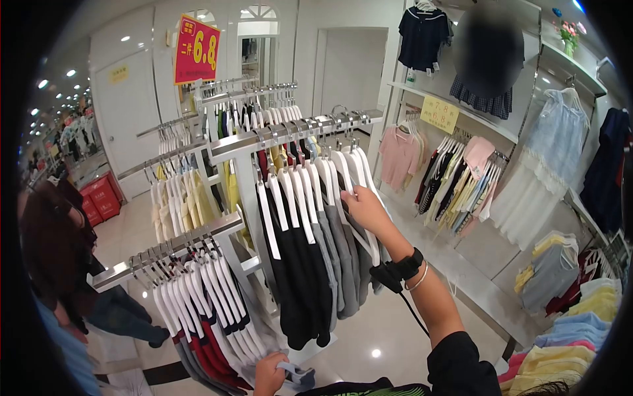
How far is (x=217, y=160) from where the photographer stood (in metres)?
0.26

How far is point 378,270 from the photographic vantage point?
13.38 inches

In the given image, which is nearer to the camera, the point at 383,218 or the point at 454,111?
the point at 383,218

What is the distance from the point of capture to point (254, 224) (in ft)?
1.27

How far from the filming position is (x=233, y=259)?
38.8 cm

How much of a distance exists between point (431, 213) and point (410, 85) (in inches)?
46.18

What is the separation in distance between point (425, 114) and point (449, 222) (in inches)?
34.55

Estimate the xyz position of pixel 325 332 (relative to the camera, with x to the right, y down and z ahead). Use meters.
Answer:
(-0.006, 0.276, 0.342)

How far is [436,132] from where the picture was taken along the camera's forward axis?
1651mm

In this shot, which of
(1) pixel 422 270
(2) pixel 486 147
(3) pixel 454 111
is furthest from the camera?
(3) pixel 454 111

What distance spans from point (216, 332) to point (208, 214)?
513 mm

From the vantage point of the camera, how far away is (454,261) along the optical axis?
1629 mm

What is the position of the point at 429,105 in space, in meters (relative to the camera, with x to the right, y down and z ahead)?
(0.755, -0.668, 1.291)

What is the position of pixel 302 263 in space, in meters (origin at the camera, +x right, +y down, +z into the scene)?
(-0.044, 0.118, 0.335)

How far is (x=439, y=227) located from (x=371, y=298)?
2.910 feet

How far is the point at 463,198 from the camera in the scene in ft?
3.96

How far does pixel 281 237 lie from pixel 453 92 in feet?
4.46

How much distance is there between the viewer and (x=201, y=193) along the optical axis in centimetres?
69.9

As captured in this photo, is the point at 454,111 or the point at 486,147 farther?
the point at 454,111

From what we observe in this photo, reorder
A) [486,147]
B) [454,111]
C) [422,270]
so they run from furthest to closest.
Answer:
[454,111]
[486,147]
[422,270]

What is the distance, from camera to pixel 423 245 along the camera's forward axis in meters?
1.87

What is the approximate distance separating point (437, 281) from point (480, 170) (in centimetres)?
119.9

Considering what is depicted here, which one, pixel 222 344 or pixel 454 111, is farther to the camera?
pixel 454 111
